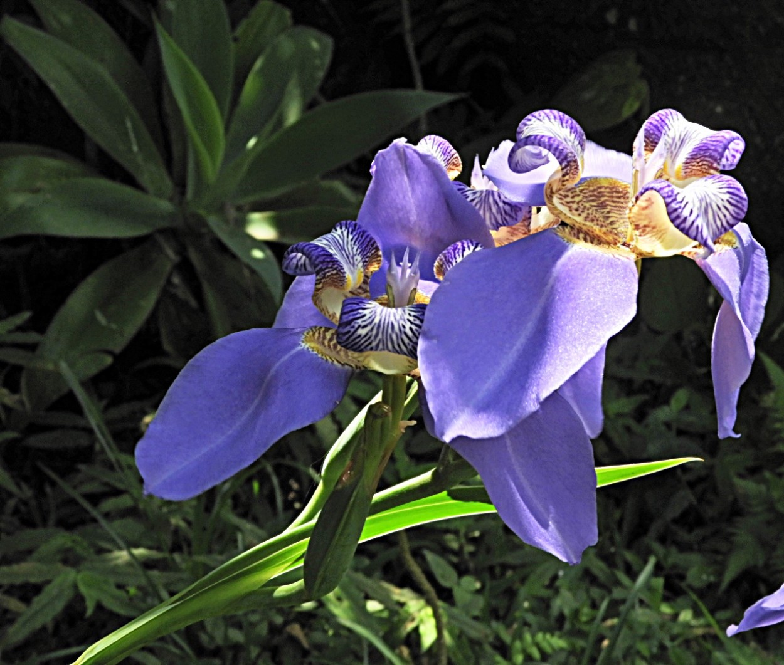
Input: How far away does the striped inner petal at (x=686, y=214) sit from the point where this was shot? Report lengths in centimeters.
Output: 25 cm.
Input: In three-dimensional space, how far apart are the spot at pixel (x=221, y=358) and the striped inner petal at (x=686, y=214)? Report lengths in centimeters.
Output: 9 cm.
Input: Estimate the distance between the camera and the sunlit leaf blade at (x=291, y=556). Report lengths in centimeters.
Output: 30 cm.
